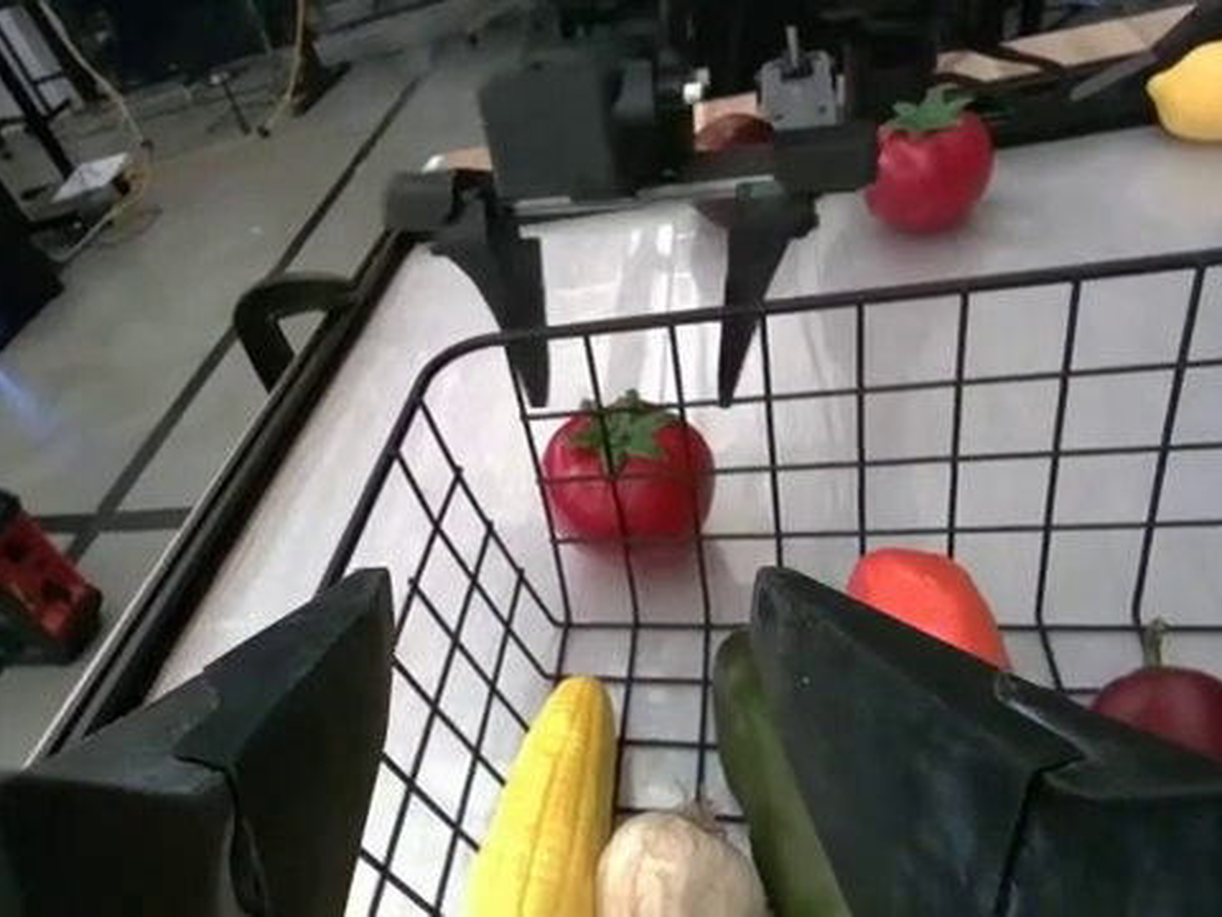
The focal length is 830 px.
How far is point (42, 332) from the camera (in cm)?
300.7
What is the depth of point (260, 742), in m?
0.063
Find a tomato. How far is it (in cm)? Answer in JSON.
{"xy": [927, 189], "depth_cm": 44.9}
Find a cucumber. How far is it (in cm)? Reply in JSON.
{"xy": [790, 862], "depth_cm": 22.5}
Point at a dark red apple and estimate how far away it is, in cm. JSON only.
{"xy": [1169, 701], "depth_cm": 21.9}
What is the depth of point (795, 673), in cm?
9.3
